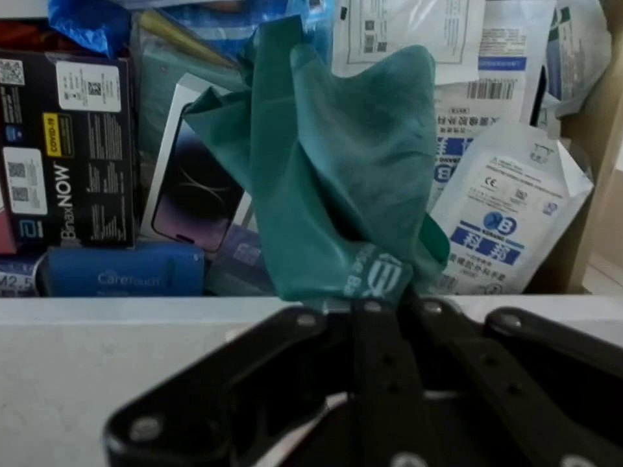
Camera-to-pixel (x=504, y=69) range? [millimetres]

434 mm

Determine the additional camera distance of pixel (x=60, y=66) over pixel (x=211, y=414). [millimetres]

296 mm

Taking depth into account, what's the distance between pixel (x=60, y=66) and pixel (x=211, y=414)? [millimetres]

391 mm

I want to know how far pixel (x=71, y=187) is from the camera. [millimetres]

431 mm

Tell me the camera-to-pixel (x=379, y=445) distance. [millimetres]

73 mm

